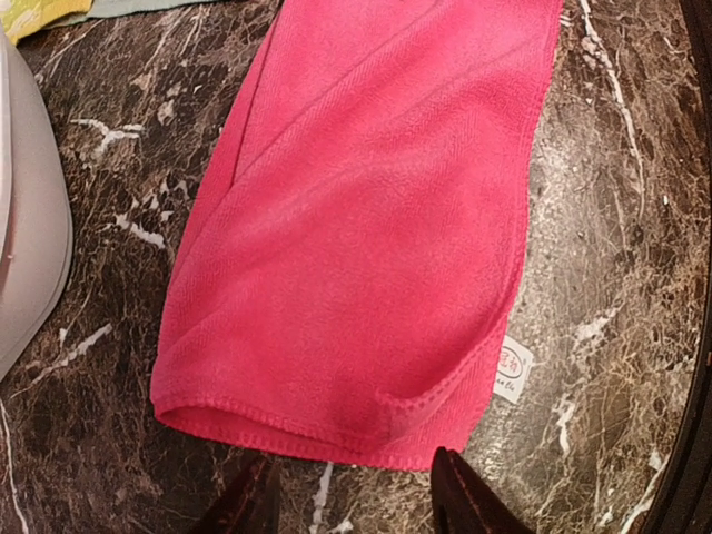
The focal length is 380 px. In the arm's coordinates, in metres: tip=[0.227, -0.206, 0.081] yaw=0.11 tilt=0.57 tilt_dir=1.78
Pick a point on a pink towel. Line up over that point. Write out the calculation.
Pink towel: at (347, 273)
Where the gripper would land: (362, 424)
Error right in the image: about -0.005 m
Error up in the image: about 0.060 m
Image right, in the arm's axes = (cos(yaw), sin(yaw)) = (cos(0.11), sin(0.11)) = (0.994, 0.110)
Image up, in the arm's axes = (-sin(yaw), cos(yaw)) = (-0.110, 0.994)
Move = error right * image right + error up * image up = -0.005 * (0.994, 0.110) + 0.060 * (-0.110, 0.994) = (-0.012, 0.059) m
Target = tip + move = (0.227, -0.206) + (-0.012, 0.059) = (0.215, -0.147) m
Length of the move = sqrt((-0.012)^2 + 0.059^2) = 0.060 m
Lined up before moving (within 0.02 m)? 0.060 >= 0.02, so no
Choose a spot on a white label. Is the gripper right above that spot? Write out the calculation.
White label: at (515, 358)
Where the gripper would land: (362, 424)
Error right in the image: about 0.069 m
Error up in the image: about 0.022 m
Image right, in the arm's axes = (cos(yaw), sin(yaw)) = (cos(0.11), sin(0.11)) = (0.994, 0.110)
Image up, in the arm's axes = (-sin(yaw), cos(yaw)) = (-0.110, 0.994)
Move = error right * image right + error up * image up = 0.069 * (0.994, 0.110) + 0.022 * (-0.110, 0.994) = (0.066, 0.029) m
Target = tip + move = (0.227, -0.206) + (0.066, 0.029) = (0.293, -0.177) m
Length of the move = sqrt(0.066^2 + 0.029^2) = 0.072 m
Lined up (within 0.02 m)? 0.072 >= 0.02, so no
